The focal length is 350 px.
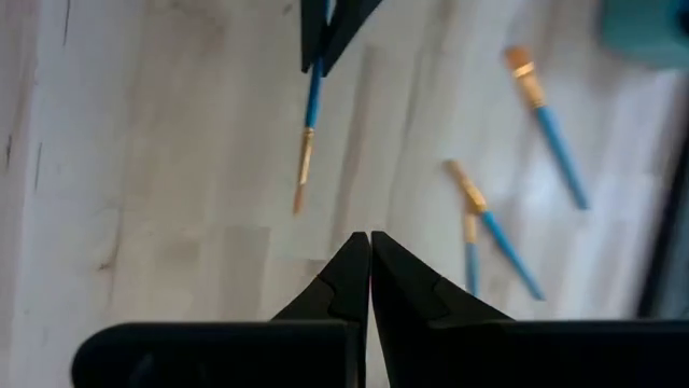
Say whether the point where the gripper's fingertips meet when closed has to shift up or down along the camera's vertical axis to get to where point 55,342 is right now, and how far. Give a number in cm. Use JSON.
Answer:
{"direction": "down", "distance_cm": 6.8}

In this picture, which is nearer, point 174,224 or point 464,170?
point 174,224

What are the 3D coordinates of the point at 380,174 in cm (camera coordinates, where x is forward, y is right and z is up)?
(26.2, 2.8, 1.4)

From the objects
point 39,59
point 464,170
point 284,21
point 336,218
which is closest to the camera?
point 39,59

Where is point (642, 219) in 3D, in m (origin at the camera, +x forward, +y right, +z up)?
(0.394, 0.340, -0.030)

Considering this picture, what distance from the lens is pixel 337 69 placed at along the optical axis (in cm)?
23.9

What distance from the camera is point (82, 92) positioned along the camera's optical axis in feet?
0.615

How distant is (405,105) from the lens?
26.2 cm

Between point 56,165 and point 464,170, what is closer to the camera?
point 56,165

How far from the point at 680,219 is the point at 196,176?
0.510m

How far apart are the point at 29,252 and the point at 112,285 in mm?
44

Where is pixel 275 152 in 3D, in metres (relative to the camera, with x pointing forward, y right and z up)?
(0.231, -0.045, 0.027)

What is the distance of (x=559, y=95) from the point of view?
318 mm

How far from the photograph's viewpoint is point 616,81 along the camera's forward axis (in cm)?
34.4

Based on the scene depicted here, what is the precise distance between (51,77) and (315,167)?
154 mm

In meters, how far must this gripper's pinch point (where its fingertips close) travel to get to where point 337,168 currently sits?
0.145

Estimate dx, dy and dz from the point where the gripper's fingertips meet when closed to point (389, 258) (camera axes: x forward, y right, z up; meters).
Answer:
(-0.023, 0.001, 0.003)

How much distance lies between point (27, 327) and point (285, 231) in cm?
15.3

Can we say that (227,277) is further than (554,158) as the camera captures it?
No

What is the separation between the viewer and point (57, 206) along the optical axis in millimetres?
191

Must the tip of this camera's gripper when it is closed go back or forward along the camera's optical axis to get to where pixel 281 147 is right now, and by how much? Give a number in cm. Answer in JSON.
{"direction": "forward", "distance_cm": 12.3}

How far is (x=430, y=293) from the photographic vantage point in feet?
0.221

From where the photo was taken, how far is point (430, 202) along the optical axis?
0.283 metres

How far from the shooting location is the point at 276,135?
23.0cm

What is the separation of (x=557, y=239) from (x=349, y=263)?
1.116 feet

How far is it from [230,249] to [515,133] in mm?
253

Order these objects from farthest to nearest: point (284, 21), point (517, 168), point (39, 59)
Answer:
point (517, 168), point (284, 21), point (39, 59)
